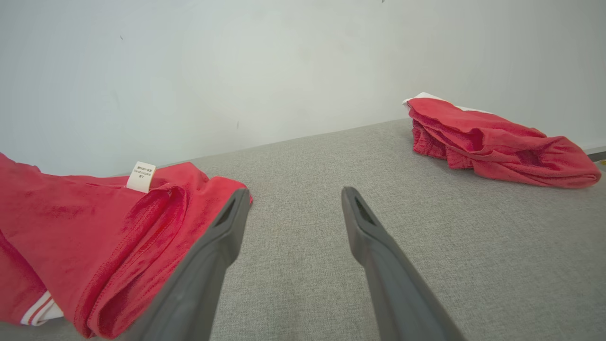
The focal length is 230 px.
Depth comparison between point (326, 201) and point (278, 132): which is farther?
point (278, 132)
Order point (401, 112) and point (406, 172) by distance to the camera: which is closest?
point (406, 172)
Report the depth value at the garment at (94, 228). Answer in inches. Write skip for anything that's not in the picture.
8.8 in
